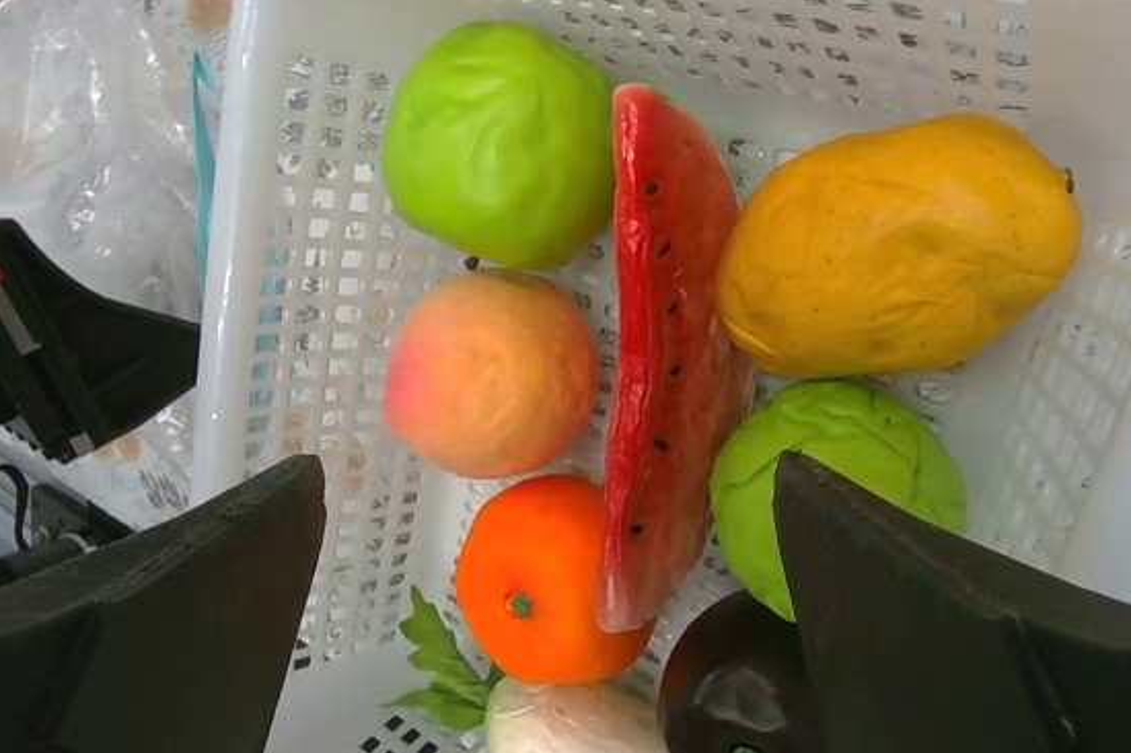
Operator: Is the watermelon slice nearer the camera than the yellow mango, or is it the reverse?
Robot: yellow mango
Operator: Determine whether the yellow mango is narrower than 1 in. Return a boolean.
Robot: false
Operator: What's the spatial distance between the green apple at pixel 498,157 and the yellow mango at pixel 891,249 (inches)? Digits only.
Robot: 4.3
